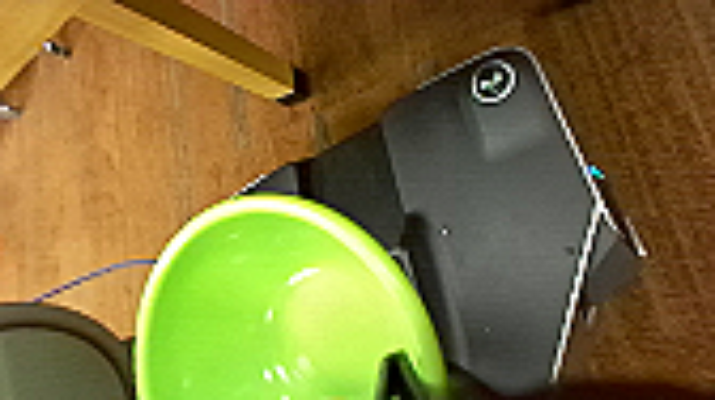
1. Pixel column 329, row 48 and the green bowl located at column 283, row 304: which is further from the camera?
That would be pixel column 329, row 48.
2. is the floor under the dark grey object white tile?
No, it's brown and looks like wood.
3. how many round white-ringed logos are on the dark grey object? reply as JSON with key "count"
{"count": 1}
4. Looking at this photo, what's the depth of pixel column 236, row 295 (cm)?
It's roughly 15.5 cm from the lens.
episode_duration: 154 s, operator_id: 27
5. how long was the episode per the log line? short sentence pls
The episode lasted 154 s.
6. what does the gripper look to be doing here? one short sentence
It seems to be handling or reaching for a green bowl above the floor.
